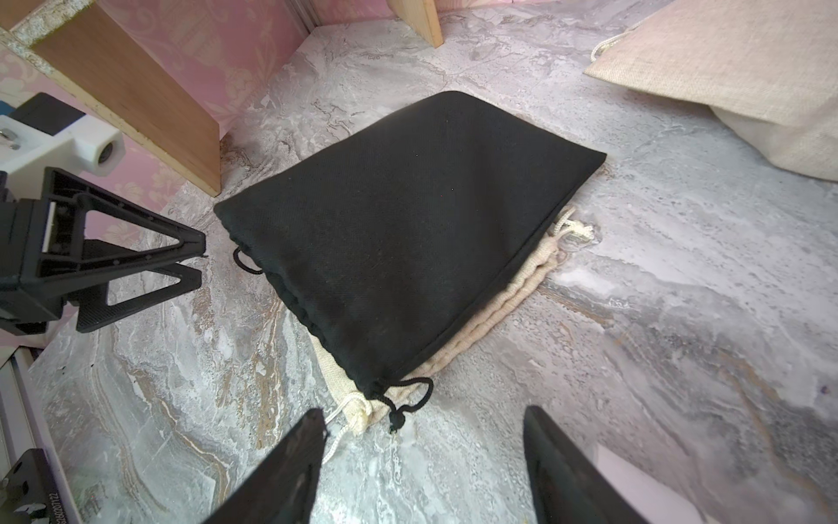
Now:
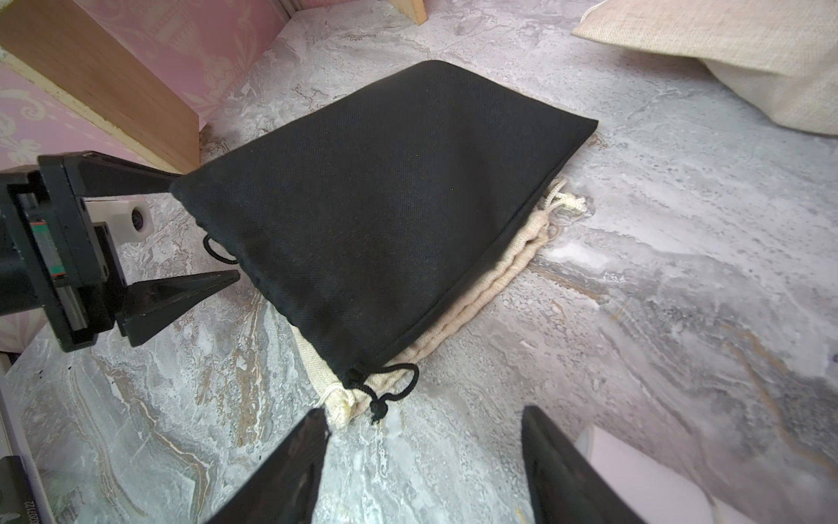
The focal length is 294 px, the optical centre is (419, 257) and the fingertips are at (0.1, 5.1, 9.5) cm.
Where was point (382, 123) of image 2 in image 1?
[403, 149]
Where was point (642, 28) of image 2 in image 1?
[650, 72]
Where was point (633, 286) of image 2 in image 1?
[636, 313]
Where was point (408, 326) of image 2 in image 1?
[427, 343]
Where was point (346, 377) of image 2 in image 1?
[368, 389]
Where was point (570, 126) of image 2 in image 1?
[580, 158]
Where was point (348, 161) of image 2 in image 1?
[371, 184]
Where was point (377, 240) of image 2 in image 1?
[400, 262]
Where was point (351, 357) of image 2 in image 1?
[374, 371]
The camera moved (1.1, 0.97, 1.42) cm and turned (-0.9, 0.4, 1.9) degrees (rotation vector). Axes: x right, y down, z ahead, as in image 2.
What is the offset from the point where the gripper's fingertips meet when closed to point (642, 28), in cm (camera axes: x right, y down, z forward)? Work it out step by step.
Match in image 1: (650, 72)
Lens distortion: small
With the camera's turn undone = (650, 72) rotated by (0.9, -0.4, -1.9) degrees = (643, 59)
Disparity in y = 59 - 28 = 31 px
Pixels from centre = 59 - 257 = -198 px
Depth = (focal length * move down - pixels from centre * move ahead) / disparity = (294 * 0.97 - (-198) * 1.42) / 31 = (285.18 - (-281.16)) / 31 = 566.34 / 31 = 18.3 cm
Right of the camera: about 14.0 cm
Down from the camera: about -13.3 cm
From the fingertips = (right, down, depth) - fingertips = (14.0, -13.3, 18.3) - (0.1, 5.1, 9.5) = (13.9, -18.4, 8.8) cm
Is that point where the fingertips would close? no
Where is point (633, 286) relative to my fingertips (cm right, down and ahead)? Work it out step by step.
Match in image 1: (636, 313)
Lens distortion: small, but non-square pixels can throw off triangulation
Depth: about 18.3 cm
Right of the camera = (x - centre x) * depth / focal length = (633 - 419) * 18.3 / 294 = 13.3 cm
Down from the camera = (y - centre y) * depth / focal length = (286 - 257) * 18.3 / 294 = 1.8 cm
From the fingertips = (right, down, depth) - fingertips = (13.3, 1.8, 18.3) - (0.1, 5.1, 9.5) = (13.2, -3.3, 8.8) cm
Is that point where the fingertips would close? no
